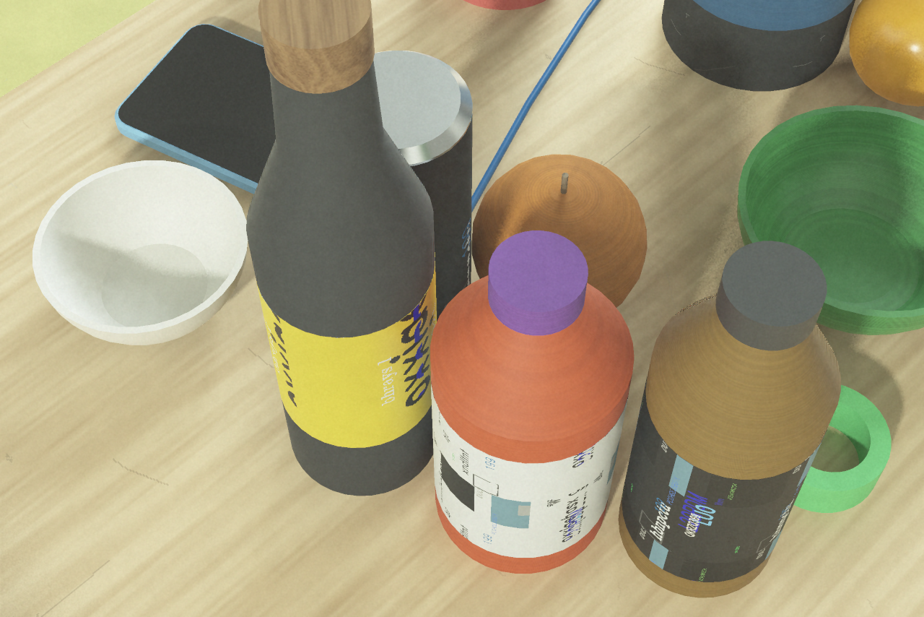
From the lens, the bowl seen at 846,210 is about 62.2 cm away.
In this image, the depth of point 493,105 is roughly 66.2 cm.
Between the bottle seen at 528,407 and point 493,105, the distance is 25.4 cm.
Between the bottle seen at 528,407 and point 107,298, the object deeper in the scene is point 107,298.
